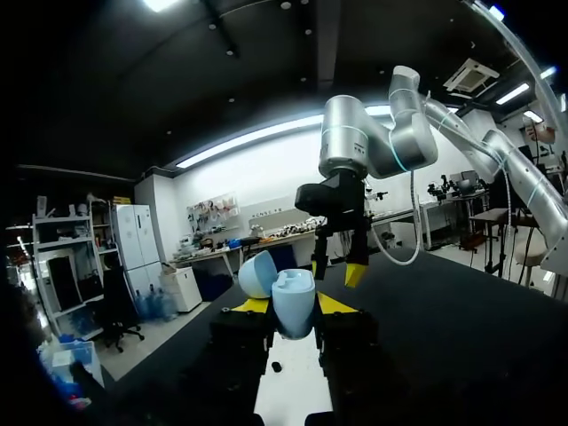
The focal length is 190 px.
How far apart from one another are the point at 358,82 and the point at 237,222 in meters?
3.450

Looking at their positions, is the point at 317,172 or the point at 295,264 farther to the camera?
the point at 317,172

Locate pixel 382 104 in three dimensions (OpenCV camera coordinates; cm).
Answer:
(144.6, -203.4, 248.6)

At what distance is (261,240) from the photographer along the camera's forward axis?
2699 millimetres

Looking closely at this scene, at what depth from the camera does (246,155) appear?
128.30 inches

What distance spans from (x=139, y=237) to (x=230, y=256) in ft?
5.656

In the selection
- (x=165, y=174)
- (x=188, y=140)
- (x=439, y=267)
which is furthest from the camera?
(x=165, y=174)

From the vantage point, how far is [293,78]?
246.1 cm

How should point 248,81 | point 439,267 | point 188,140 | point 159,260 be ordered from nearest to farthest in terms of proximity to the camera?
point 439,267, point 248,81, point 159,260, point 188,140

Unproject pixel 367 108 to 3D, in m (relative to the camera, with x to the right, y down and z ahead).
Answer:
(1.180, -1.920, 2.551)

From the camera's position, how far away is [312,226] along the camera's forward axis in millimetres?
2770

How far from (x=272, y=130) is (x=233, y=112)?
3.048 ft

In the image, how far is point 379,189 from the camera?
281.3cm

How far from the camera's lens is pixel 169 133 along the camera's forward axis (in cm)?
280.4

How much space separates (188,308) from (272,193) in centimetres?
229.9

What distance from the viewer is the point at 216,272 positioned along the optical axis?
304.6 cm

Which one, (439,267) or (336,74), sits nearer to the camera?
(439,267)

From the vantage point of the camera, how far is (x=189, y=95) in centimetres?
213.6

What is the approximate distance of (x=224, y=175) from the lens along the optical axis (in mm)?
3295

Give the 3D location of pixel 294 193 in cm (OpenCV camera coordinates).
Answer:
(-5.2, -49.5, 312.9)

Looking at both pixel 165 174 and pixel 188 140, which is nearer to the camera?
pixel 188 140

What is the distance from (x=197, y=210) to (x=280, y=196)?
67.72 inches

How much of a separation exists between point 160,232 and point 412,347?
12.342 feet
